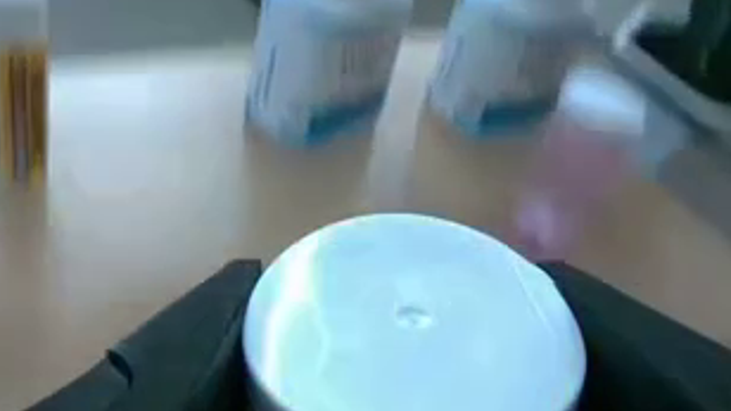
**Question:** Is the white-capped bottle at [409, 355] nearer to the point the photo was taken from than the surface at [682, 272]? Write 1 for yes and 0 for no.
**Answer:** 1

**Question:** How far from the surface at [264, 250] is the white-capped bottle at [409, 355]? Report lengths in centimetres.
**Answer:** 15.5

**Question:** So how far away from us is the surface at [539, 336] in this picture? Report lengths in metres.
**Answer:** 0.088

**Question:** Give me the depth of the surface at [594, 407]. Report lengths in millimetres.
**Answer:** 87

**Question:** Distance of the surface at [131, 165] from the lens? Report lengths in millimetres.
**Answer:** 258

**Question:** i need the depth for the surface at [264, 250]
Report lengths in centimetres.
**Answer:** 23.5

